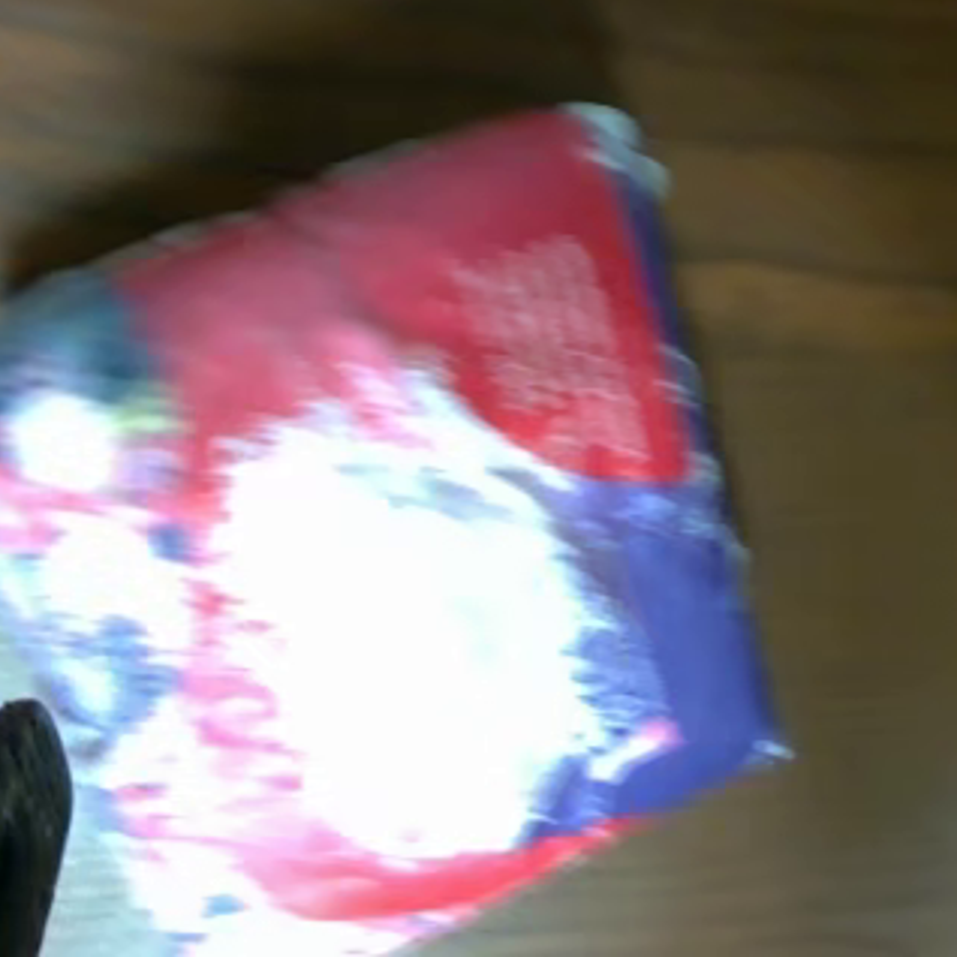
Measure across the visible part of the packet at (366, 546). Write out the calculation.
True span ≈ 12.3 cm
Endpoints: (239, 219), (503, 895)
Span in the image = √((503 - 239)² + (895 - 219)²) = 726 px
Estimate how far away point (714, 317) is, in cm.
22.5
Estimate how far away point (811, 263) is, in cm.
22.8
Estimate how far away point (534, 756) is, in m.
0.16
